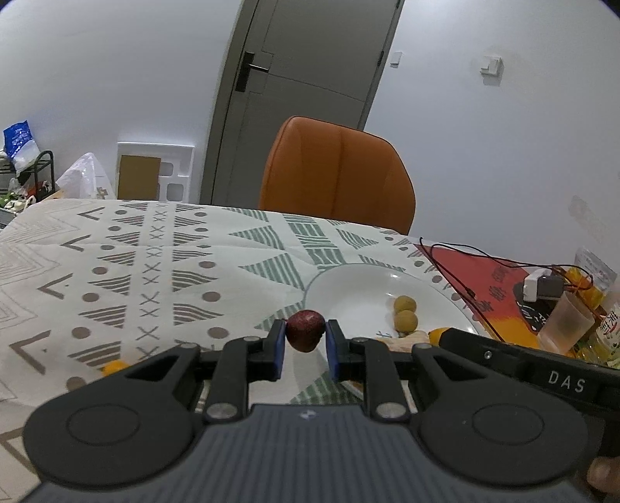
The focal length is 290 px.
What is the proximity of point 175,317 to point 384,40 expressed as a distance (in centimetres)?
185.7

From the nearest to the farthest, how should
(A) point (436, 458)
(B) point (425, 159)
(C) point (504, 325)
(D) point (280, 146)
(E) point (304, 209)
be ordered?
(A) point (436, 458) → (C) point (504, 325) → (D) point (280, 146) → (E) point (304, 209) → (B) point (425, 159)

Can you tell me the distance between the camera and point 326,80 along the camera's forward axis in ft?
4.66

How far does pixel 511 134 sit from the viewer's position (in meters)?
0.74

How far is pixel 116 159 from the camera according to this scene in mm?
1303

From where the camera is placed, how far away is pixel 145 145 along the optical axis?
51.57 inches

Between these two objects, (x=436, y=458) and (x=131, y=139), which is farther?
(x=131, y=139)

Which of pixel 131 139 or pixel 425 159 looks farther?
pixel 131 139

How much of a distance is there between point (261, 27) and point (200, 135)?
0.70 meters

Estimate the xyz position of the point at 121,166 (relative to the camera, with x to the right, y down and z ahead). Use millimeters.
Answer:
(-1024, -505, 1294)

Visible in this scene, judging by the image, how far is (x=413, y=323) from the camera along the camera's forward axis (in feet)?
0.97

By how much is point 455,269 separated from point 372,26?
1.60 m

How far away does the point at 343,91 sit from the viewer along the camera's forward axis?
58.30 inches

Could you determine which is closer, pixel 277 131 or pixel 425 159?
pixel 425 159

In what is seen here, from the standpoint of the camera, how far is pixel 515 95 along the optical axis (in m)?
0.69

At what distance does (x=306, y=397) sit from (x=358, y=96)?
5.663ft

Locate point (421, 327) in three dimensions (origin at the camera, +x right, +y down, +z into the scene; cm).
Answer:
(13.5, 8.2, 31.6)

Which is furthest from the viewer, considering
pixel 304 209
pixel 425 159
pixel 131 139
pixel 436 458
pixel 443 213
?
pixel 131 139

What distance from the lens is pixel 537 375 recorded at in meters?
0.09

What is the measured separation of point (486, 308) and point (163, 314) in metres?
0.48

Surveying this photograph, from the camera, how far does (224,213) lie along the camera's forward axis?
1.438 ft

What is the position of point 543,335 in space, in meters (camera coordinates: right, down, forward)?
(0.418, 0.136, 0.369)

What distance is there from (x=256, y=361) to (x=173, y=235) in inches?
12.11
